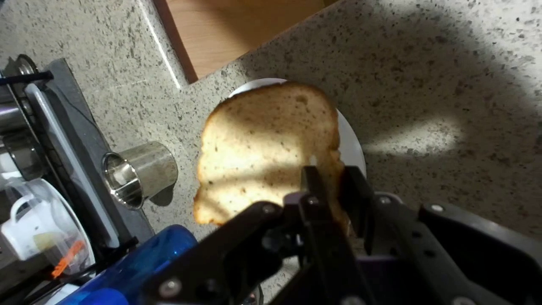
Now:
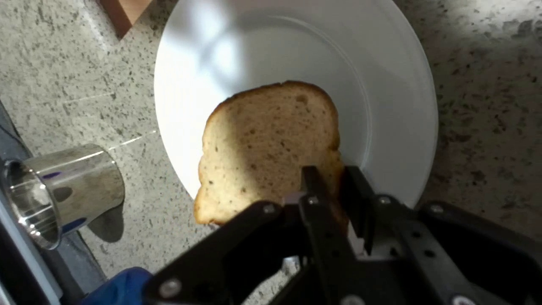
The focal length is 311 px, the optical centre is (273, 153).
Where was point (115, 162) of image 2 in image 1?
[173, 157]
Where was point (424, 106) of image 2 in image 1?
hidden
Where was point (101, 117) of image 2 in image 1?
[168, 128]
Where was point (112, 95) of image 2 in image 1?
[179, 117]
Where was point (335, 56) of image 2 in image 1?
hidden
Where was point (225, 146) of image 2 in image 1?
moved
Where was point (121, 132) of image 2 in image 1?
[181, 140]
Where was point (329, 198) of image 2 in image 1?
on the gripper
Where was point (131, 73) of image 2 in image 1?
[195, 108]
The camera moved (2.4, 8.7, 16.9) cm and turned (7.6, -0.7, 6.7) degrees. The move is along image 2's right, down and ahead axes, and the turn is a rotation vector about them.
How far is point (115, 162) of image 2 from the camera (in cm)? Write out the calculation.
Same point in image 1: (173, 157)
Lens distortion: small
Corrected for the turn = (173, 157) rotated by (-7.6, 0.7, -6.7) degrees = (179, 210)
Shift in x = 179 - 115 = 64 px
Pixels from centre = 179 - 273 = -94 px
Depth = (focal length * move right - pixels from centre * move ahead) / shift = (311 * 2.4 - (-94) * 16.9) / 64 = (746.4 - (-1588.6)) / 64 = 2335 / 64 = 36.5 cm
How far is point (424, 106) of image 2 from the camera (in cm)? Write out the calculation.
Same point in image 1: hidden, so can't triangulate
Estimated depth: about 17.6 cm
